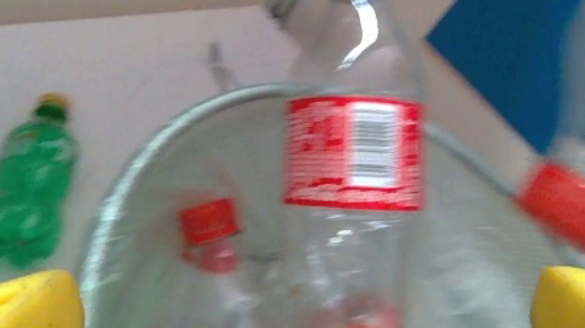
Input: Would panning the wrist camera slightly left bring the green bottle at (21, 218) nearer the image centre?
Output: yes
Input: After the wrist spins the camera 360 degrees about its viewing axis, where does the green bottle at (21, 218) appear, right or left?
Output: left
